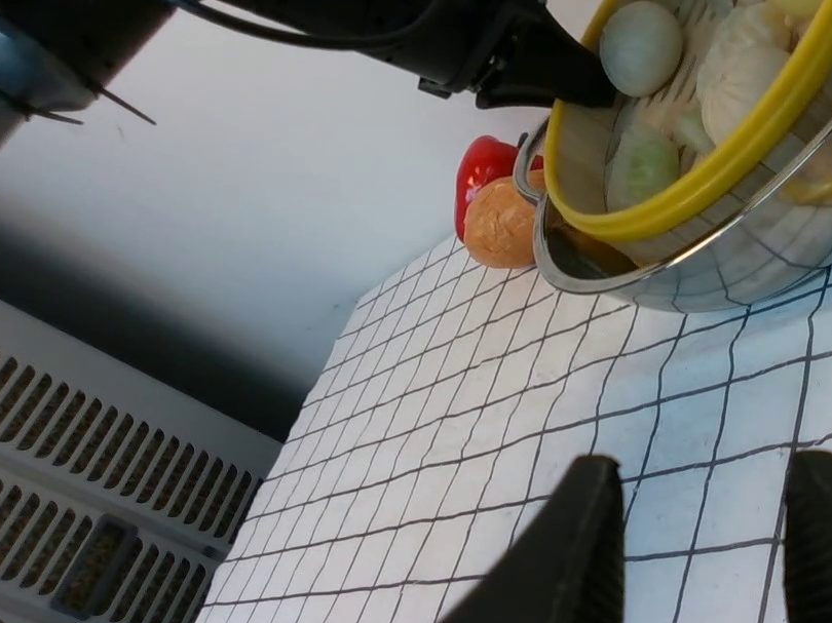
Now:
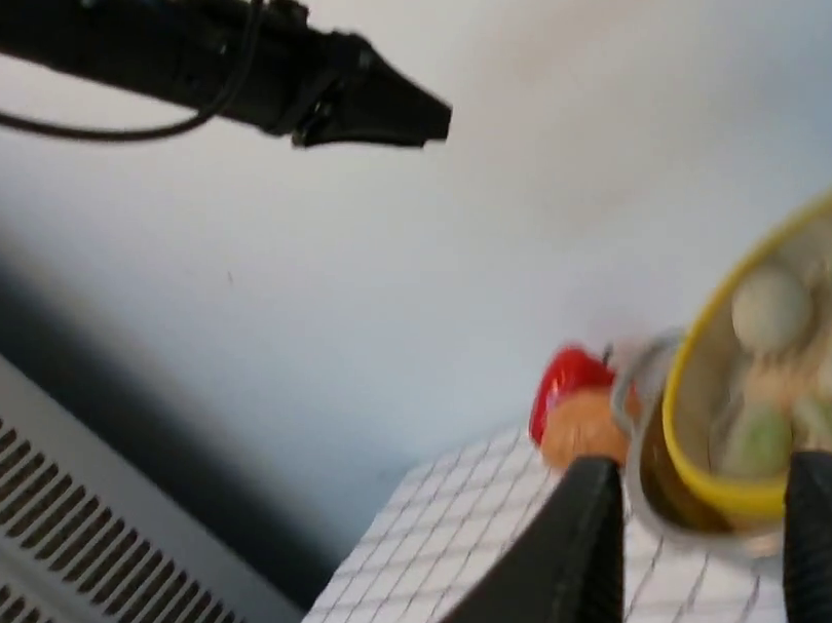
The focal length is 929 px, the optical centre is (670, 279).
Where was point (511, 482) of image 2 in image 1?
[452, 285]
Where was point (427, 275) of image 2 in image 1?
[317, 86]
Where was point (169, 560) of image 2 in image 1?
[141, 423]
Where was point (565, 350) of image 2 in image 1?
[476, 148]
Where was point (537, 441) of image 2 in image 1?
[461, 237]
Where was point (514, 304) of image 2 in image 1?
[416, 102]
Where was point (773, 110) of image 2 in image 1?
out of view
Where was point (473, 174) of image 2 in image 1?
out of view
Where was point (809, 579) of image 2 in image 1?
on the gripper
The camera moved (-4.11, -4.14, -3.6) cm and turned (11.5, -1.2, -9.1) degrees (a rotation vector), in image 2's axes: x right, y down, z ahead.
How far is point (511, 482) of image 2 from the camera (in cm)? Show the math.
Same point in image 1: (452, 285)
Lens distortion: small
Without the rotation = (452, 285) rotated by (-11.5, 1.2, 9.1) degrees = (456, 439)
Parallax in x = 456 − 511 = -55 px
Pixels from centre = 456 − 670 = -214 px
Depth = (focal length × move right − pixels from centre × move ahead) ÷ parallax = (929 × (-4.11) − (-214) × (-3.6)) ÷ (-55) = (-3818.19 − 770.4) ÷ (-55) = -4588.59 ÷ (-55) = 83.4 cm
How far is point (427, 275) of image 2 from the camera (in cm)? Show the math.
Same point in image 1: (317, 86)
Lens distortion: small
Without the rotation = (317, 86) rotated by (-11.5, 1.2, 9.1) degrees = (367, 225)
Parallax in x = 367 − 427 = -60 px
Pixels from centre = 367 − 670 = -303 px
Depth = (focal length × move right − pixels from centre × move ahead) ÷ parallax = (929 × (-4.11) − (-303) × (-3.6)) ÷ (-60) = (-3818.19 − 1090.8) ÷ (-60) = -4908.99 ÷ (-60) = 81.8 cm
